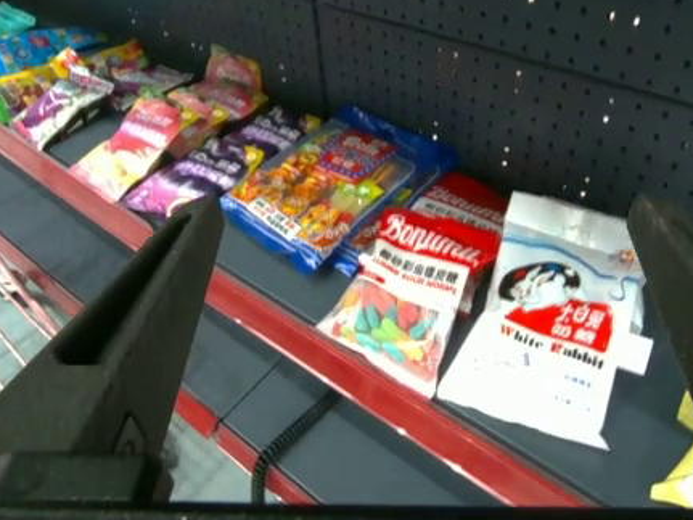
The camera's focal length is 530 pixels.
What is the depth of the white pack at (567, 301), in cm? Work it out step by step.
Actual span: about 21.2 cm
Endpoints: (526, 424), (598, 212)
Span in pixels = sqrt((598 - 526)^2 + (424 - 212)^2) = 224 px
Depth = focal length * actual span / span in pixels = 530 * 21.2 / 224 = 50.2 cm
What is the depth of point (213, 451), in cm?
91.3
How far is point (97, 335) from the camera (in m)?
0.083
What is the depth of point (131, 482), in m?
0.062
